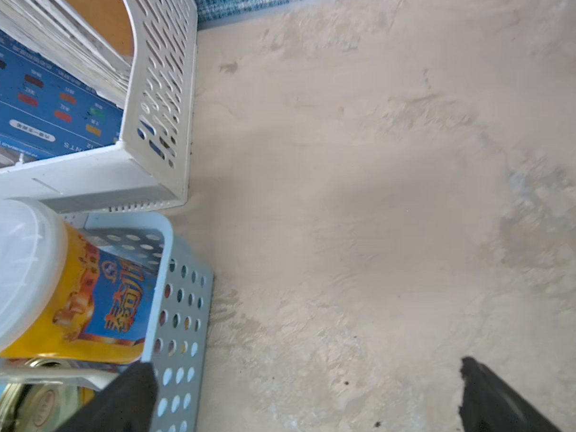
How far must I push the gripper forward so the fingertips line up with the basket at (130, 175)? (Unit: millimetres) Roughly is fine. 173
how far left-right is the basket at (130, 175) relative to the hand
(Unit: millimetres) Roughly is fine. 143 to the left
